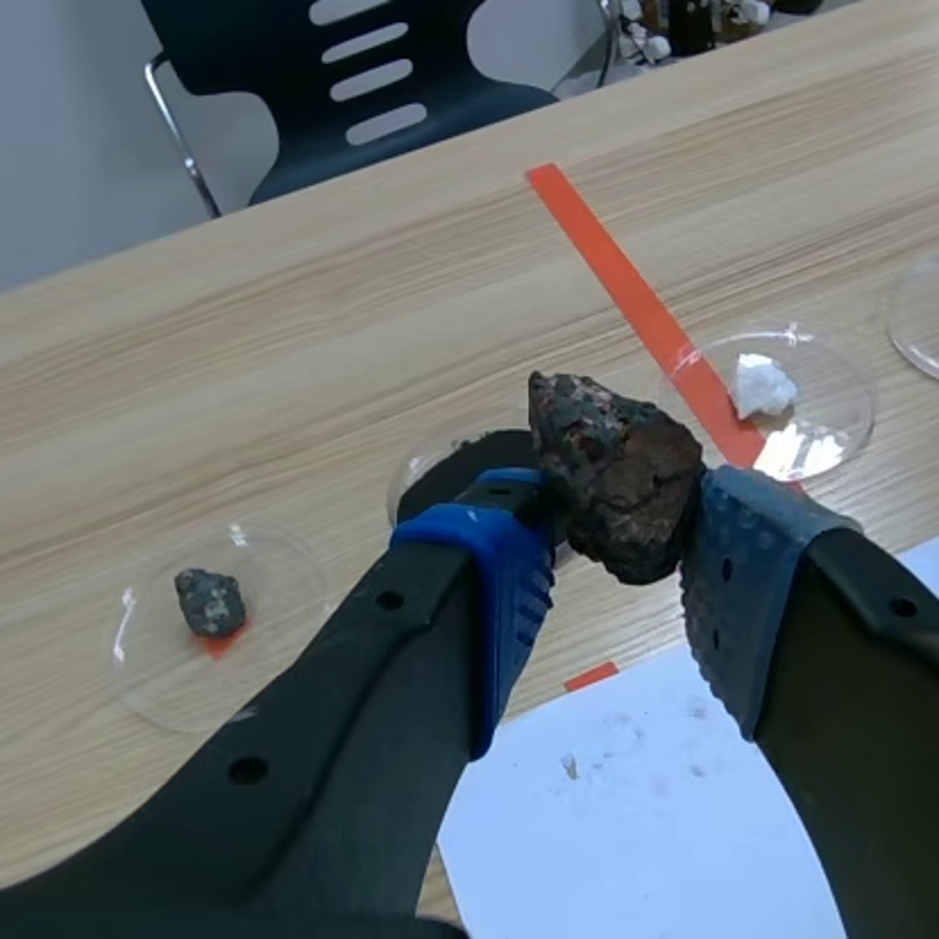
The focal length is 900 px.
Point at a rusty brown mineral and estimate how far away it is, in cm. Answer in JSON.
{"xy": [624, 461], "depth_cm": 14.2}
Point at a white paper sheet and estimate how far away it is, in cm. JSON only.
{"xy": [638, 881], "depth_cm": 27.7}
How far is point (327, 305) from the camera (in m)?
0.472
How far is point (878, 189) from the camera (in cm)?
46.7
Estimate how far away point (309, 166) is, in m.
1.103
